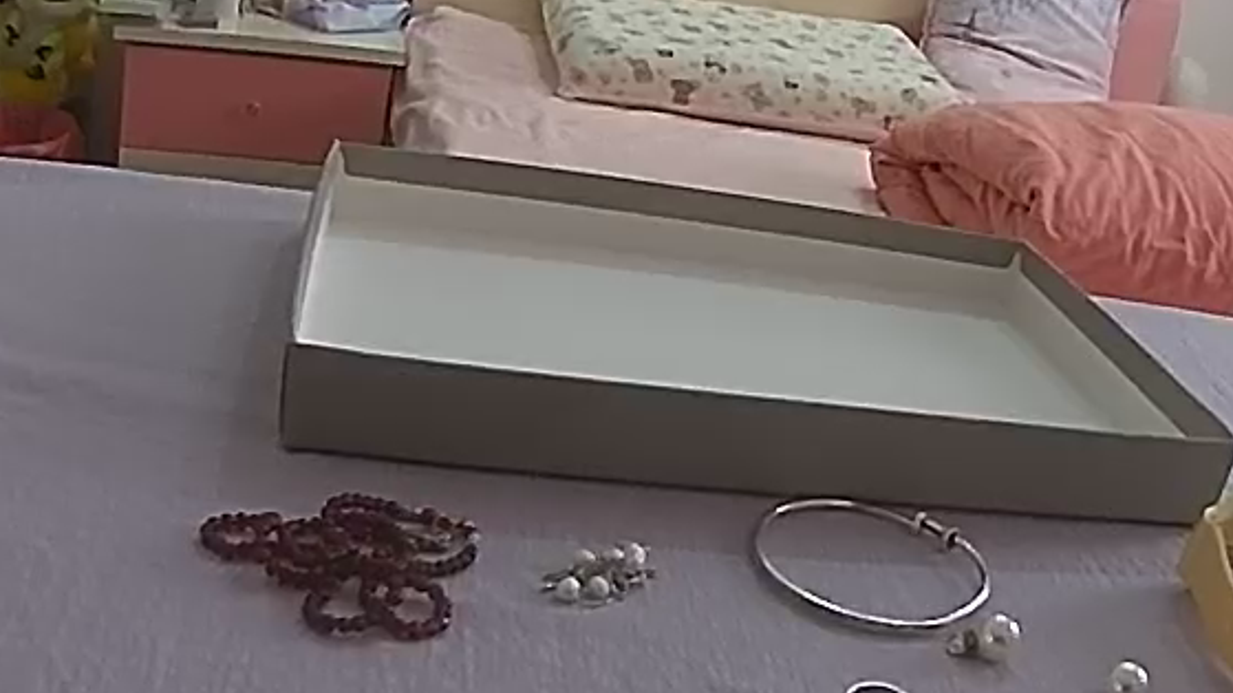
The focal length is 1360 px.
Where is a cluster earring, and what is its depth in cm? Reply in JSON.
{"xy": [601, 570], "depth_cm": 36.6}
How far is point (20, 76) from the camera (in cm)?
205.9
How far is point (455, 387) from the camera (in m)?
0.39
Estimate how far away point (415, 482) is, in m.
0.39
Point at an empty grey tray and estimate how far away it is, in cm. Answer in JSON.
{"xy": [746, 444], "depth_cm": 41.6}
